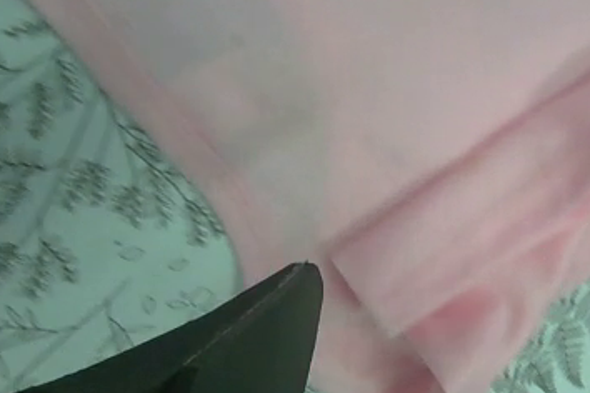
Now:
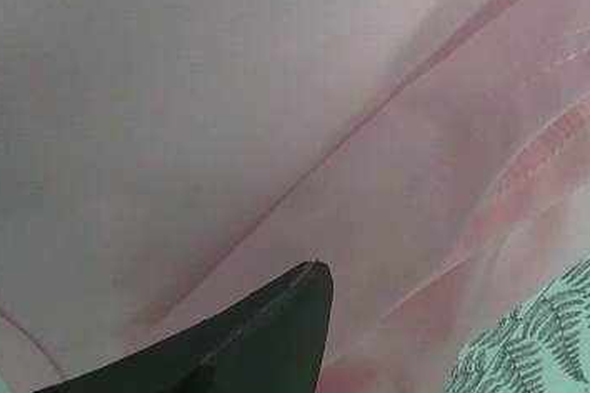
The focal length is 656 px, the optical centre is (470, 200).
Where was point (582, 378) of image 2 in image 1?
out of view
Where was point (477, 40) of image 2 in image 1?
out of view
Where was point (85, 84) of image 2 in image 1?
[359, 64]
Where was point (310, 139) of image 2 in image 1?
[477, 130]
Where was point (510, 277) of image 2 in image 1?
[587, 256]
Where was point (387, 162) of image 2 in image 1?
[527, 153]
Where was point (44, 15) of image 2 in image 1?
[351, 16]
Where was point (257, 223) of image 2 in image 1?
[428, 184]
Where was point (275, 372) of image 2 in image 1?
on the gripper
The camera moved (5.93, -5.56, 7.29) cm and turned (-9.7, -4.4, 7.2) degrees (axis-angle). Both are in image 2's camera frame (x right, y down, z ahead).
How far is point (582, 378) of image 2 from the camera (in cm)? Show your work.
Same point in image 1: out of view, so can't triangulate
Depth by eye ≈ 27.0 cm
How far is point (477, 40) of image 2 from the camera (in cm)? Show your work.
Same point in image 1: out of view, so can't triangulate
Depth by eye ≈ 16.8 cm
